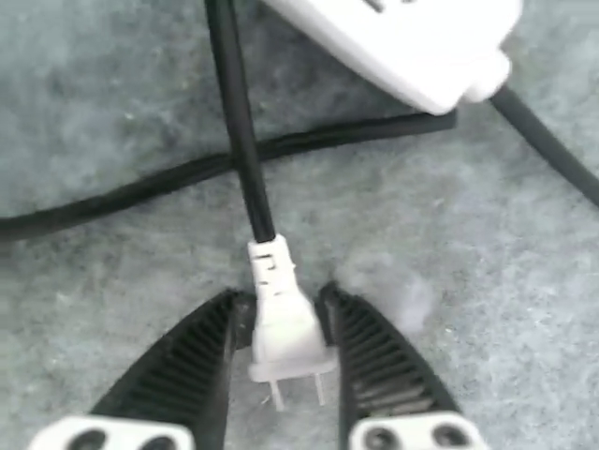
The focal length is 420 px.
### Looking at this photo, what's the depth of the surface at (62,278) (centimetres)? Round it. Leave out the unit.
10

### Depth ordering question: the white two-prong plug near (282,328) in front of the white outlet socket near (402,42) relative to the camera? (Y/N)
N

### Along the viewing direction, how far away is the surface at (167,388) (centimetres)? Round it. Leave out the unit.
8

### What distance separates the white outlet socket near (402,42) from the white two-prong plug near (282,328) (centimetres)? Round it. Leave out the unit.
7

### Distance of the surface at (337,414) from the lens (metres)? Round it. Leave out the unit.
0.13

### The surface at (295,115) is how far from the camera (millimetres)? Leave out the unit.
97

